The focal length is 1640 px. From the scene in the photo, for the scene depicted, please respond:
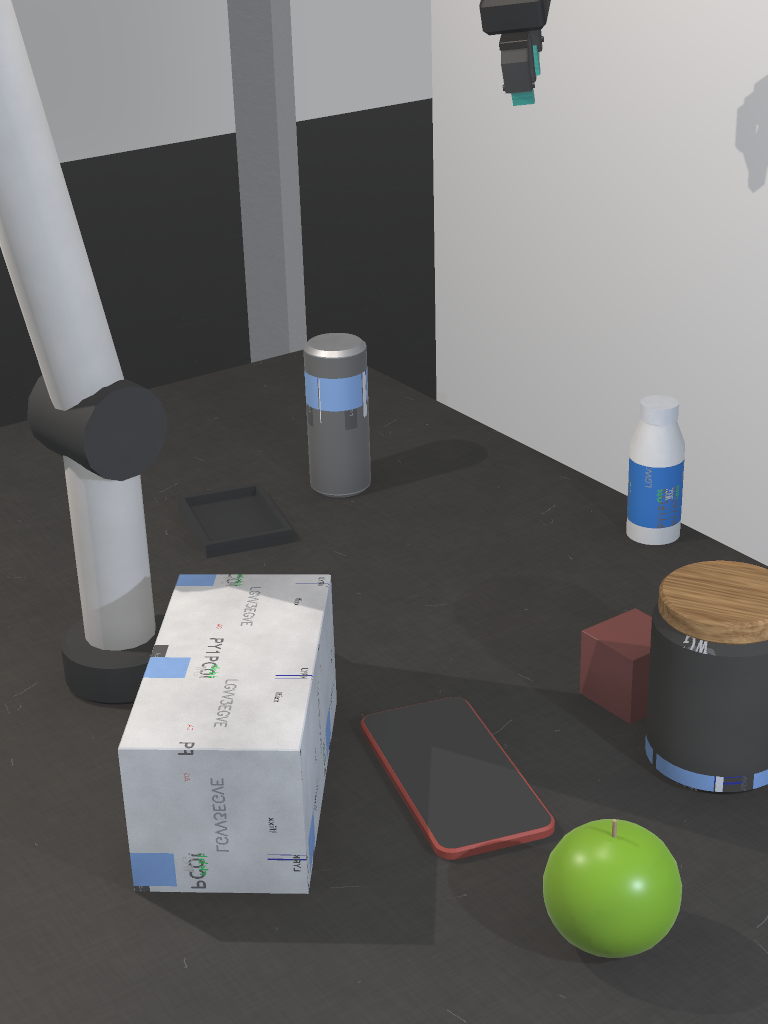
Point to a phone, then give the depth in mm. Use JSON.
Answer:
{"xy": [456, 778], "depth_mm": 1021}

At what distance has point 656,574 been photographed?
1.272 metres

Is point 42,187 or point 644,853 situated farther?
point 42,187

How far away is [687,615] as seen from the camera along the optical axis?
97.0 cm

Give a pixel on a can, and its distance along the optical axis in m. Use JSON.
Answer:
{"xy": [337, 414], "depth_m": 1.375}

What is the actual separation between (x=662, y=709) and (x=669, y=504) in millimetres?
327

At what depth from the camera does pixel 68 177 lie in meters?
5.527

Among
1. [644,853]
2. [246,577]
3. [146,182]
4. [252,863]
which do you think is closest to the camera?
[644,853]

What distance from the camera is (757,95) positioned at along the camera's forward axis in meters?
1.366

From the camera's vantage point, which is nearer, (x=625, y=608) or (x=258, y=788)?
(x=258, y=788)

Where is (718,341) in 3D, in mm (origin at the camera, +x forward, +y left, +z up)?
(1483, -303, 154)

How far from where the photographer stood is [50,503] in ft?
4.652

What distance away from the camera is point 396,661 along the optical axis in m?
1.166

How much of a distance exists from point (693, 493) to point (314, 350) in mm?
426

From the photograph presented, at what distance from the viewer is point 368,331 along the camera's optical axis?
406.2 cm

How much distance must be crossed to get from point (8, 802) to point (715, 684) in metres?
0.442

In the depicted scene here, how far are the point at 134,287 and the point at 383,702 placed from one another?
3459 millimetres

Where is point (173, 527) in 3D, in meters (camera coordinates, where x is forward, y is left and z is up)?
(1.369, 0.176, -0.013)

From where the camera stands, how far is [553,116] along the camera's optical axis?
1588 millimetres
